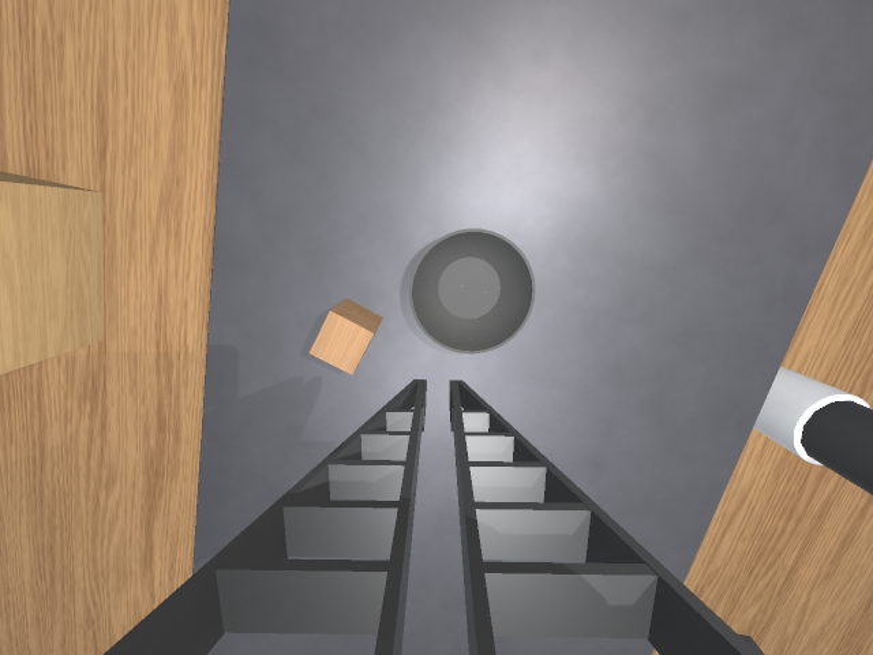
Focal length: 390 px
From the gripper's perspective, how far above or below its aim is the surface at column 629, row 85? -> Roughly 196 millimetres up.
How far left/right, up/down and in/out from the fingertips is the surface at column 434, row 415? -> You'd move 5 millimetres to the left, 151 millimetres down and 298 millimetres forward.
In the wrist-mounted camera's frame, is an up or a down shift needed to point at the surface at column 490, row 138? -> In the picture, up.
